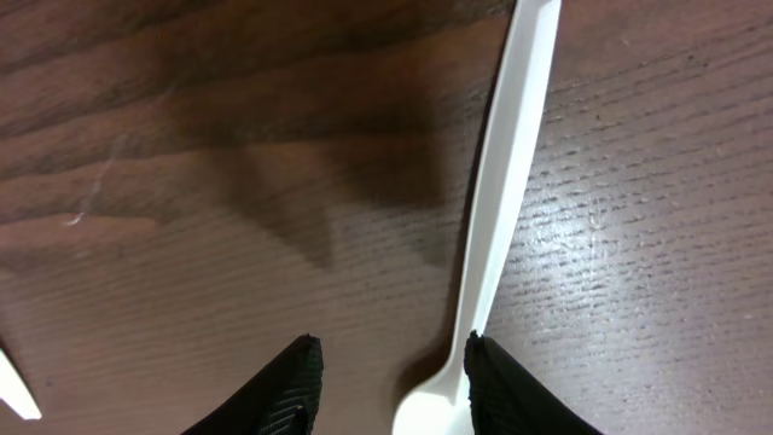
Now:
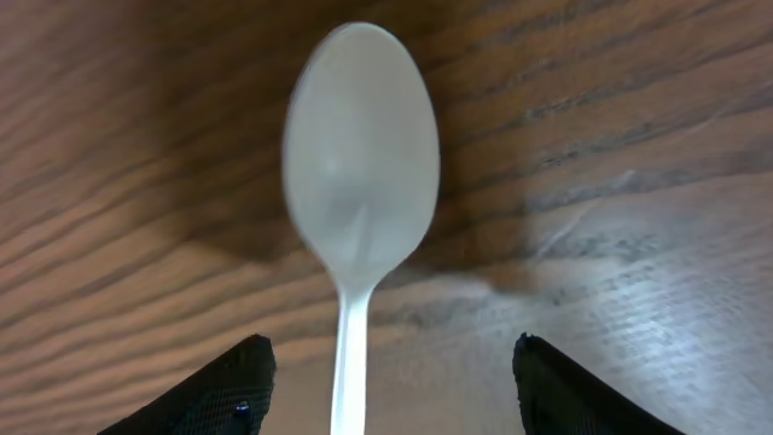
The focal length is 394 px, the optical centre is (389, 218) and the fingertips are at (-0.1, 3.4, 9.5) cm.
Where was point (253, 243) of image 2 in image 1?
out of view
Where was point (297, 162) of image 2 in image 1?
out of view
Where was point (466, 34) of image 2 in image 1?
out of view
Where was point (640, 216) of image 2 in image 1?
[153, 181]
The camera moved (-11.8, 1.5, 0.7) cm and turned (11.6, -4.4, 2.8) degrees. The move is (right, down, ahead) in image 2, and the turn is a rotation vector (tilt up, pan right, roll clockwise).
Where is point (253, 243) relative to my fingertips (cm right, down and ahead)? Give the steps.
In image 1: out of view, so can't triangulate
Depth by eye ≈ 11.7 cm
Right of the camera = (x − centre x) × depth ÷ focal length = (253 − 389) × 11.7 ÷ 394 = -4.0 cm
Down from the camera = (y − centre y) × depth ÷ focal length = (243 − 218) × 11.7 ÷ 394 = 0.7 cm
From the fingertips = (right, down, depth) − fingertips = (-4.0, 0.7, 11.7) − (-0.1, 3.4, 9.5) = (-3.9, -2.7, 2.2) cm
Is that point where the fingertips would close? no
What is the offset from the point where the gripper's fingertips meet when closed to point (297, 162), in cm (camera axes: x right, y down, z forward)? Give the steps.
In image 1: out of view, so can't triangulate
Depth by eye ≈ 9.5 cm
Right of the camera = (x − centre x) × depth ÷ focal length = (297 − 389) × 9.5 ÷ 394 = -2.2 cm
Down from the camera = (y − centre y) × depth ÷ focal length = (162 − 218) × 9.5 ÷ 394 = -1.4 cm
From the fingertips = (right, down, depth) − fingertips = (-2.2, -1.4, 9.5) − (-0.1, 3.4, 9.5) = (-2.1, -4.8, 0.0) cm
Is that point where the fingertips would close? no
